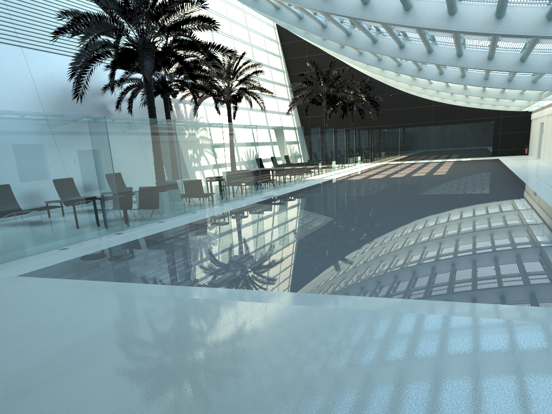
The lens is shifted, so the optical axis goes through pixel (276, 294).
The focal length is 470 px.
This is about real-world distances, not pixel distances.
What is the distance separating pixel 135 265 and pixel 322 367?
5.12m

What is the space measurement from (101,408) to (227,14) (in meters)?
35.2

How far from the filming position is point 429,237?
8.65 meters

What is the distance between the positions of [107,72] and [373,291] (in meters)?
19.6

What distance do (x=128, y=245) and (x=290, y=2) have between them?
22.9ft

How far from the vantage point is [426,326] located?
4.47 m

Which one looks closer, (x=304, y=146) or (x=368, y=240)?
(x=368, y=240)

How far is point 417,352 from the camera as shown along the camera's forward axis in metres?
3.93

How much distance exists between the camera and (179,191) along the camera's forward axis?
44.9ft

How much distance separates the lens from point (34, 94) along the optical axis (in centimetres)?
1686

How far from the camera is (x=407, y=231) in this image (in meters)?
9.40

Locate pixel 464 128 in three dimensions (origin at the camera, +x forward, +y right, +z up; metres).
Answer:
(36.73, 14.77, 12.97)

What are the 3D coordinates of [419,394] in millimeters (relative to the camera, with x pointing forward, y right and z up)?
(3283, 1000, -698)

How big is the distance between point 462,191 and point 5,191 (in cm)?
1328

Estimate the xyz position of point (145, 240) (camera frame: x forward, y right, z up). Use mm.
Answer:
(10296, -2852, 1190)

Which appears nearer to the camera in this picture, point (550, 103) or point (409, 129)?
point (550, 103)

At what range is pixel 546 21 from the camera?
9517mm

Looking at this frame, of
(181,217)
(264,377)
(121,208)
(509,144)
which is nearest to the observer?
(264,377)

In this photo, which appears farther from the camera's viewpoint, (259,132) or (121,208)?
(259,132)

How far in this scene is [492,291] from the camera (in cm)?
549

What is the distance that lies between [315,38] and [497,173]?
10804mm

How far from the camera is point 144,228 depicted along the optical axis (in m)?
11.7

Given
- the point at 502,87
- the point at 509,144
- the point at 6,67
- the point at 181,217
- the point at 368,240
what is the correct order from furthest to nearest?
1. the point at 509,144
2. the point at 502,87
3. the point at 6,67
4. the point at 181,217
5. the point at 368,240
